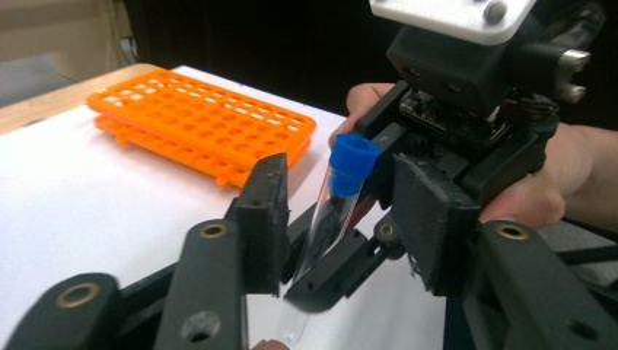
**For this image, is the surface at (475, 56) less than 200 mm away from the camera?**
Yep.

**How far away does the surface at (389, 336) sit from the point where this was shot (millimeters)?**
Depth: 237 mm.

**Determine whether the surface at (89, 88) or the surface at (225, 32) is closer to the camera.**
The surface at (89, 88) is closer to the camera.

**Tell me: the surface at (522, 113) or the surface at (128, 41), which is nearer the camera?**
The surface at (522, 113) is closer.

**I want to know how far the surface at (439, 302) is from the camera. (Unit: millimeters)**
Close to 264 mm.

